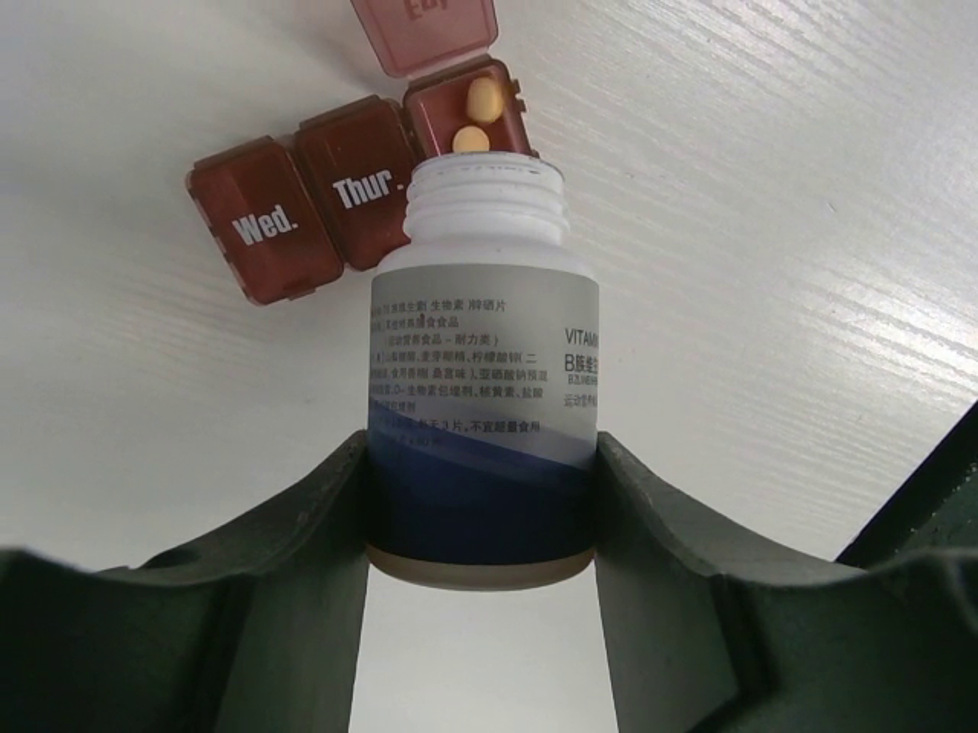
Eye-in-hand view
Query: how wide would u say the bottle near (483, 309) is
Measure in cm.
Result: 4.7 cm
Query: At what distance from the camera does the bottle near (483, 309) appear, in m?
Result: 0.111 m
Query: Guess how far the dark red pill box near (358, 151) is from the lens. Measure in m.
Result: 0.148 m
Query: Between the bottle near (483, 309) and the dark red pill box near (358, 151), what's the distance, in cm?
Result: 6.5 cm
